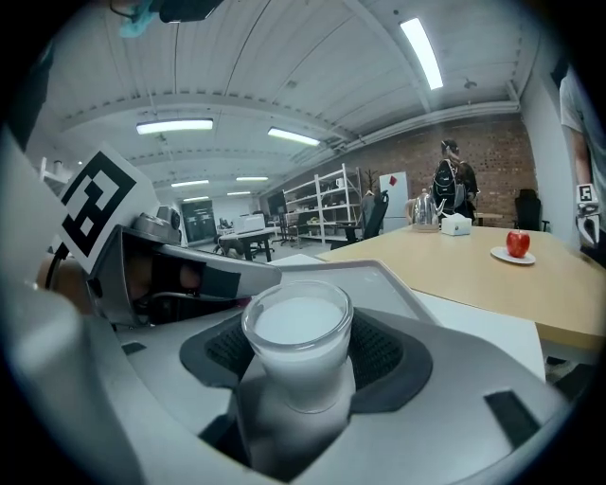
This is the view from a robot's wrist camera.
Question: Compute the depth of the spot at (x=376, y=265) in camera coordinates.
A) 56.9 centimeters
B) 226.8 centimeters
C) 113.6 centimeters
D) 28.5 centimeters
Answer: D) 28.5 centimeters

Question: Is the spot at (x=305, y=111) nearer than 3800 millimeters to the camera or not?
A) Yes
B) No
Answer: A) Yes

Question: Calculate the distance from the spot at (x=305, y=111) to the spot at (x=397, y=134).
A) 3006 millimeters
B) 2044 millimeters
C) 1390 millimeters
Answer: B) 2044 millimeters

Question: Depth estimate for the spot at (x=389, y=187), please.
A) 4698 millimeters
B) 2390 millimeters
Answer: B) 2390 millimeters

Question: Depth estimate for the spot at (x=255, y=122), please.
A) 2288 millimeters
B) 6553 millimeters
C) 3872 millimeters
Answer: A) 2288 millimeters

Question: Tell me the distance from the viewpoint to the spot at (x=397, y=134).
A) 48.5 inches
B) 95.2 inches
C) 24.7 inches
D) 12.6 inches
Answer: B) 95.2 inches

